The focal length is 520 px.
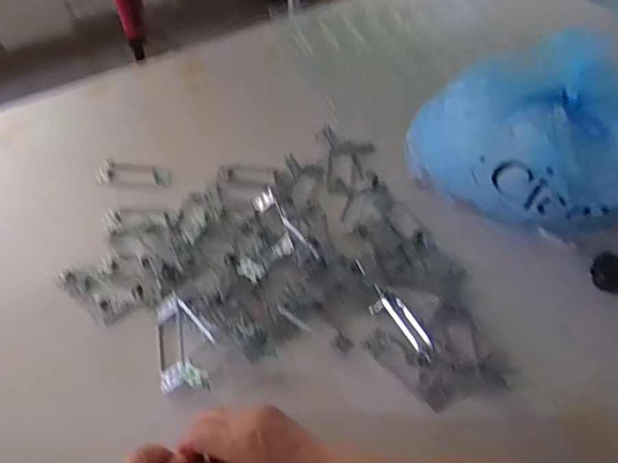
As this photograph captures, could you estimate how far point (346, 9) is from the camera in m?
1.098

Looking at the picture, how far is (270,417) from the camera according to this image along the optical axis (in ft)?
1.581

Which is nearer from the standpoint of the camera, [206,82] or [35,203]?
[35,203]

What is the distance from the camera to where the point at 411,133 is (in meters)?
0.809

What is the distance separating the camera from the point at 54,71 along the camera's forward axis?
2471 millimetres

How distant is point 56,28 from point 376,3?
186.6 centimetres

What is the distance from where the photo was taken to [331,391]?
566 millimetres

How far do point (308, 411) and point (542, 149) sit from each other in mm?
406

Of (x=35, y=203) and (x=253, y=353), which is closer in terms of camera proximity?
(x=253, y=353)

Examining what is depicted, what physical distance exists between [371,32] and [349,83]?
17.9cm

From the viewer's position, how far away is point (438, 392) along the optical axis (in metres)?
0.555

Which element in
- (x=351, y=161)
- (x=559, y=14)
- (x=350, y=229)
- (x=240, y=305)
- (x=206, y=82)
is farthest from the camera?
(x=559, y=14)

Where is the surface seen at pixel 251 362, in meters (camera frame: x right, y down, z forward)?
(-0.063, 0.145, 0.572)

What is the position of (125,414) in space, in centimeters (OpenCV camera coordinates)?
(-21.0, 21.0, 59.0)

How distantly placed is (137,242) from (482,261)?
1.538 ft

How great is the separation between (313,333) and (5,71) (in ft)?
8.029

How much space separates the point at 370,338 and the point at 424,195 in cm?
26.1

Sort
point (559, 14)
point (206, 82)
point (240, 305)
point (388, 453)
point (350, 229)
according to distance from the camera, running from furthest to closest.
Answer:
point (559, 14) > point (206, 82) > point (350, 229) > point (240, 305) > point (388, 453)

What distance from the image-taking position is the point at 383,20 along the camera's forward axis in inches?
43.30

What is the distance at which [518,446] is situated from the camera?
52.8cm

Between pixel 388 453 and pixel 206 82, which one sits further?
pixel 206 82

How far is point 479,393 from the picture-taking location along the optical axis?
0.559 metres

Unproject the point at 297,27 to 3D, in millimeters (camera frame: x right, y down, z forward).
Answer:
(-23, -410, 1046)
